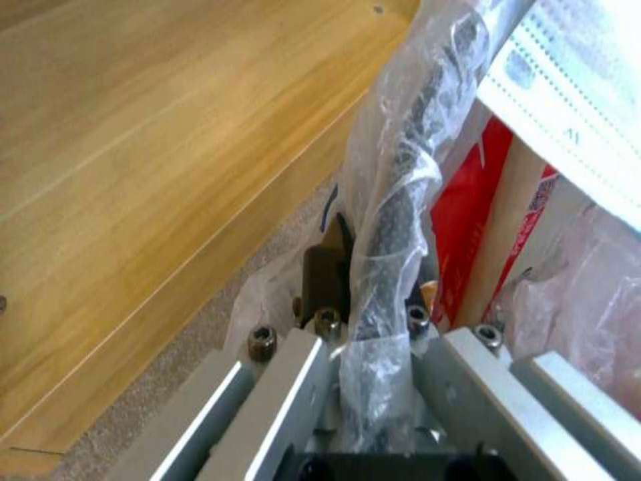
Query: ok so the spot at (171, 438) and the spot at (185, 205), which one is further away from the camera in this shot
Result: The spot at (185, 205) sits farther back.
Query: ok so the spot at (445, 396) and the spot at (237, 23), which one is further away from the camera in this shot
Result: The spot at (237, 23) sits farther back.
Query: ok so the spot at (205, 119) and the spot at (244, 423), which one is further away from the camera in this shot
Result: The spot at (205, 119) sits farther back.
